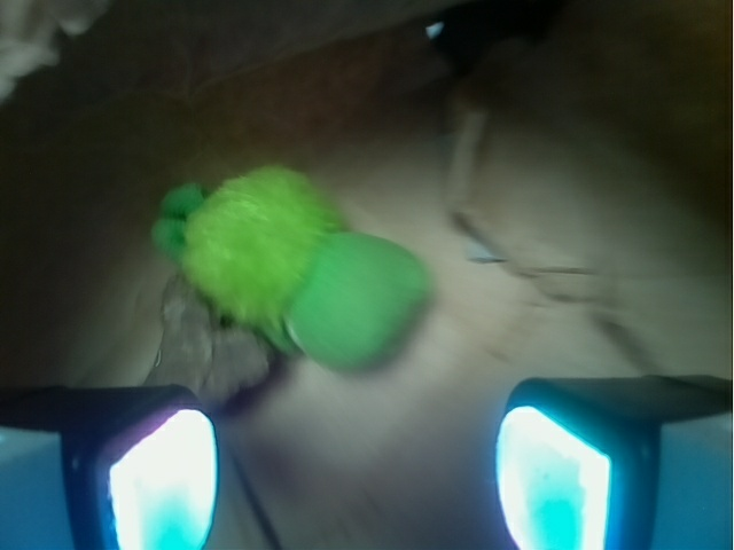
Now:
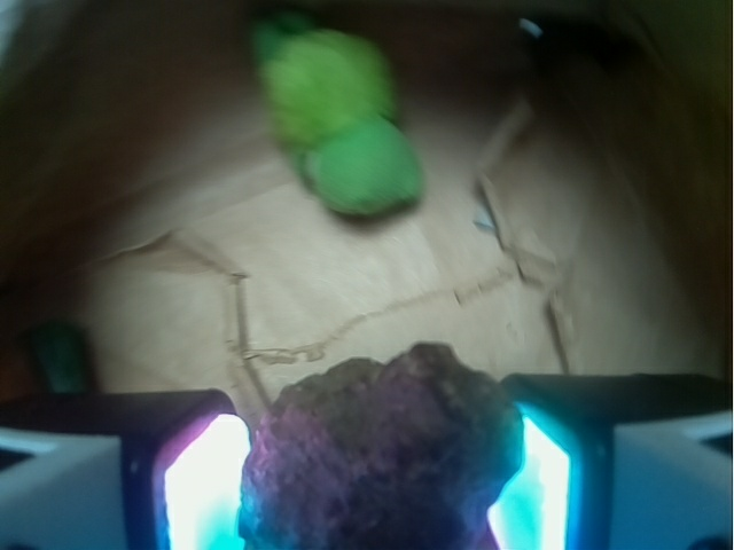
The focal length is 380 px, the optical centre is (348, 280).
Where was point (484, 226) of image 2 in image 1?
[483, 259]
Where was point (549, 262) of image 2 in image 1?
[575, 269]
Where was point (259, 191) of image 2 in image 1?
hidden
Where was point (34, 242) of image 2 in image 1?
out of view
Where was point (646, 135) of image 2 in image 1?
[607, 89]
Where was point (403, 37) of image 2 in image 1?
[303, 94]
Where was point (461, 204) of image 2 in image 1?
[449, 246]
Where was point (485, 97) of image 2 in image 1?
[418, 121]
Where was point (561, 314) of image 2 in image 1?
[616, 321]
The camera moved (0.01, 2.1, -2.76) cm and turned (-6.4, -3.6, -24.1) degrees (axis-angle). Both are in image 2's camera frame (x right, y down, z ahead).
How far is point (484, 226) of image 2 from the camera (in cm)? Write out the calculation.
Same point in image 1: (483, 259)
Lens distortion: small
With the camera's turn undone = (483, 259) rotated by (6.4, 3.6, 24.1) degrees = (516, 280)
Shift in y = 280 − 226 = 54 px
Pixels from centre = 280 − 280 = 0 px
Depth = (focal length × move down − pixels from centre × move ahead) ÷ shift = (380 × 2.1 − 0 × (-2.76)) ÷ 54 = (798 − 0) ÷ 54 = 798 ÷ 54 = 14.8 cm
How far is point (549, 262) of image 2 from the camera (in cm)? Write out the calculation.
Same point in image 1: (575, 269)
Lens distortion: small
With the camera's turn undone = (575, 269) rotated by (6.4, 3.6, 24.1) degrees = (600, 329)
Shift in y = 329 − 262 = 67 px
Pixels from centre = 329 − 280 = 49 px
Depth = (focal length × move down − pixels from centre × move ahead) ÷ shift = (380 × 2.1 − 49 × (-2.76)) ÷ 67 = (798 − (-135.24)) ÷ 67 = 933.24 ÷ 67 = 13.9 cm
